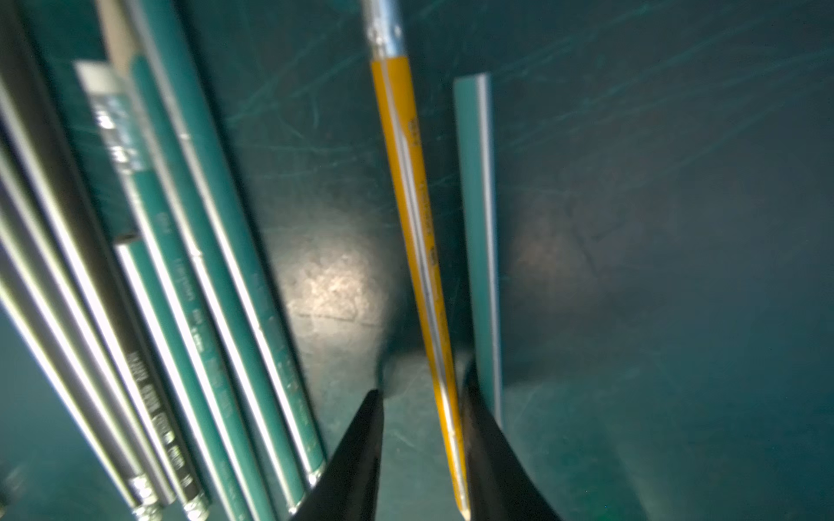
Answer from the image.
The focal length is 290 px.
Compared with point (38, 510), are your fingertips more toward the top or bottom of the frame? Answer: top
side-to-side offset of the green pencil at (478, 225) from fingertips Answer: 1.0 cm right
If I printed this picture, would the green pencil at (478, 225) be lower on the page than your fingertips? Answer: no
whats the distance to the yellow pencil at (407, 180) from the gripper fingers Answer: 7.2 cm
